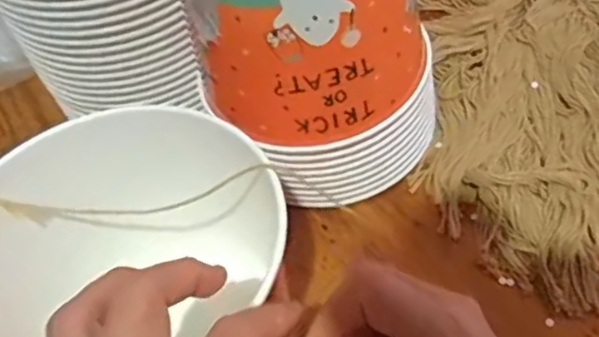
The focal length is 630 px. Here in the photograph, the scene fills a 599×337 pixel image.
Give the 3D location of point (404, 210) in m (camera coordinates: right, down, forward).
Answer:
(0.075, 0.030, 0.447)

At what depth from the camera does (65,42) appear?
456 mm

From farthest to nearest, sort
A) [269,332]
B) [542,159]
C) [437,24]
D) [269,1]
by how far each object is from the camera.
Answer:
[437,24] > [542,159] > [269,1] > [269,332]

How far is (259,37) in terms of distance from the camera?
0.351 metres

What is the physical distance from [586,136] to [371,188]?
6.26 inches

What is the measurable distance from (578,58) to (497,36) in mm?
68

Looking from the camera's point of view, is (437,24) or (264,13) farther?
(437,24)

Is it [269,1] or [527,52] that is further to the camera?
[527,52]

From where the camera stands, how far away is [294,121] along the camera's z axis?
39.4cm

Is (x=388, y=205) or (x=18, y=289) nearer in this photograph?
(x=18, y=289)

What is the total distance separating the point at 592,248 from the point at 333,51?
0.212 meters

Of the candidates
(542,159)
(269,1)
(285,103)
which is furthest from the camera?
(542,159)

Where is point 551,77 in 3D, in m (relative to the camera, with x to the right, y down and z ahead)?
(0.189, -0.067, 0.449)

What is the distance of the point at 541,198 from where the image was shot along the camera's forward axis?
0.411 m

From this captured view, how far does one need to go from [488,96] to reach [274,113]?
173 mm

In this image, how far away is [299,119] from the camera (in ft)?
1.285

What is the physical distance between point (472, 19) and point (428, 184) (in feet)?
0.520

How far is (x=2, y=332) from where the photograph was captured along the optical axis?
0.331 m

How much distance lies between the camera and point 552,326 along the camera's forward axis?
1.243 feet

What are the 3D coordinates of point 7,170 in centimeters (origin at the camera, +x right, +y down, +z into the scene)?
(-14.7, 0.0, 35.3)

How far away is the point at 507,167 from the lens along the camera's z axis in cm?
42.8

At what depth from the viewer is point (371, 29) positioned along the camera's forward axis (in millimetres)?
359

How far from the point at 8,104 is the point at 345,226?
1.041ft
